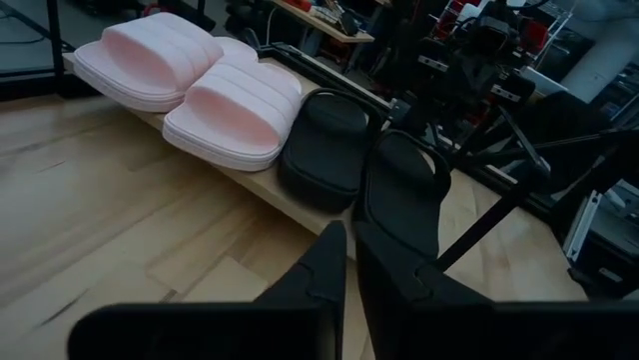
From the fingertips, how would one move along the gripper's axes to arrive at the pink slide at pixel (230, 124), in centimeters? 9.3 centimetres left, then 0.6 centimetres up, then 19.4 centimetres forward.
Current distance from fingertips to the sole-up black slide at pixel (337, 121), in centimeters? About 30.3 centimetres.
